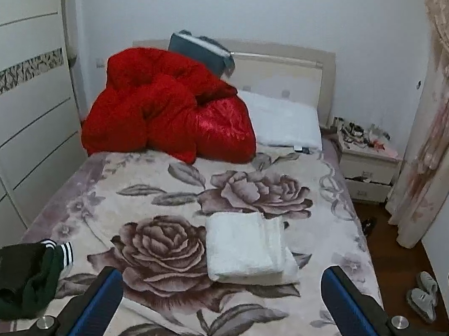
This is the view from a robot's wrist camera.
Input: To slide the dark green garment at (20, 287) to the horizontal centre of the photo, which way should it move, right or left?
Output: right
Input: Hooking the dark green garment at (20, 287) and towing it rightward across the picture would take it which way, away from the centre or toward the centre?
Output: toward the centre
